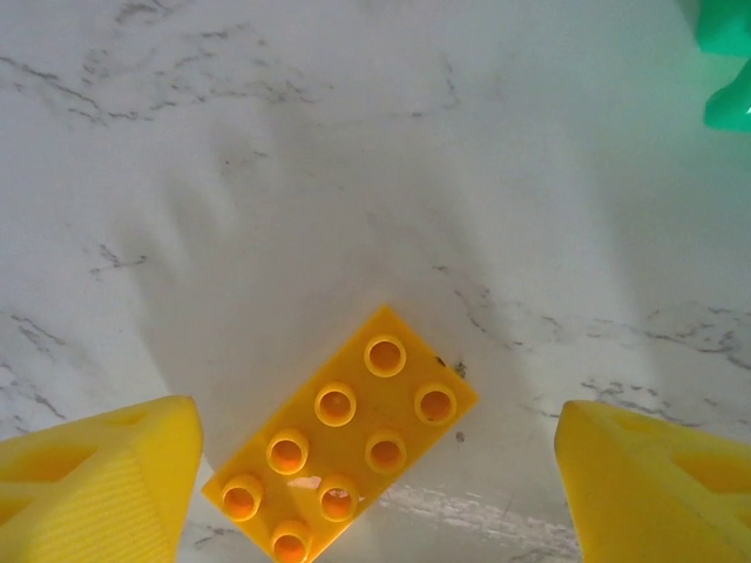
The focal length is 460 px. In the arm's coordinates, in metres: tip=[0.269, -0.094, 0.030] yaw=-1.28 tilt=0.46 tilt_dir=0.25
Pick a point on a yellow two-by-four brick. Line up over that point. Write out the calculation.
Yellow two-by-four brick: pixel (340, 452)
Going straight down, the gripper lands at: (377, 401)
Error right in the image ≈ -0.008 m
Error up in the image ≈ -0.012 m
Image right, in the arm's axes = (cos(yaw), sin(yaw)) = (cos(-1.28), sin(-1.28)) = (0.287, -0.958)
Image up, in the arm's axes = (-sin(yaw), cos(yaw)) = (0.958, 0.287)
Move = error right × image right + error up × image up = -0.008 × (0.287, -0.958) + (-0.012) × (0.958, 0.287) = (-0.014, 0.004) m
New position = tip + move = (0.269, -0.094) + (-0.014, 0.004) = (0.255, -0.090) m
Distance to move = √((-0.014)² + 0.004²) = 0.015 m
Lined up to begin with (within 0.02 m)? 0.015 < 0.02, so yes
